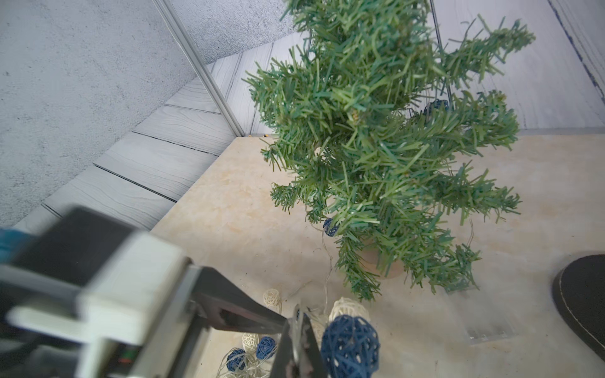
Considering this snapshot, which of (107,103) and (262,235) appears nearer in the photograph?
(262,235)

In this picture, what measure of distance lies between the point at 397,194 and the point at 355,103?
0.06 meters

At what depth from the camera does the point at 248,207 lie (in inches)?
22.05

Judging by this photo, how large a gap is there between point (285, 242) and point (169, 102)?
0.59 meters

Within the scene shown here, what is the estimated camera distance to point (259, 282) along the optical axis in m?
0.41

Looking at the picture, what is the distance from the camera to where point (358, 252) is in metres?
0.22

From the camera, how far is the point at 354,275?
21.0cm

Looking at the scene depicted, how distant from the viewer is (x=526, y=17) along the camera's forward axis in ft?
1.10

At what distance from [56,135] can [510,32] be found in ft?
2.57

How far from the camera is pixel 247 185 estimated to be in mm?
626

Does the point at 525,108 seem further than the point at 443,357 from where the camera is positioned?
Yes

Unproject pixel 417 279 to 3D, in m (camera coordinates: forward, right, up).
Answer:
(0.185, 0.104, -0.064)

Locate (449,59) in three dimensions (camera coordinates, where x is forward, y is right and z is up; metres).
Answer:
(0.143, 0.102, 0.090)

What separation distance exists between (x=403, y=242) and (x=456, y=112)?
109mm

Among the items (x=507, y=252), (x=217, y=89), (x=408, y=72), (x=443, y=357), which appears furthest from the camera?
(x=217, y=89)

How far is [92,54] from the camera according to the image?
51.9 centimetres

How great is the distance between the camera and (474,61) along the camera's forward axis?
140 mm

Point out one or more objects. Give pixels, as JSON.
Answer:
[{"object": "blue ball", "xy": [350, 347]}, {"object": "clear battery box", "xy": [484, 330]}]
